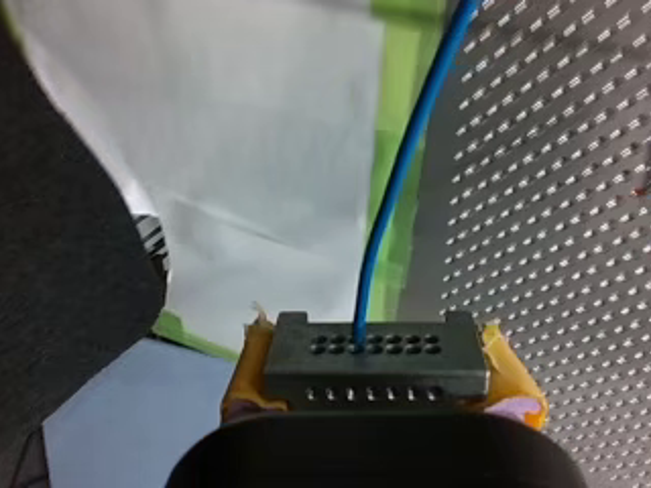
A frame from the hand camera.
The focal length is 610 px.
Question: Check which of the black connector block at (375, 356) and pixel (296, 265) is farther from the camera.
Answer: pixel (296, 265)

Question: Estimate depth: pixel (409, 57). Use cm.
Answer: 42.2

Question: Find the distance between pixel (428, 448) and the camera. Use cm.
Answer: 8.2

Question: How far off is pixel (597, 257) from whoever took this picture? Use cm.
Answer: 43.8

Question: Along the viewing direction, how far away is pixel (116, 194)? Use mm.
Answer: 692

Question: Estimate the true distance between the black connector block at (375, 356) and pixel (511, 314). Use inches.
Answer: 16.3

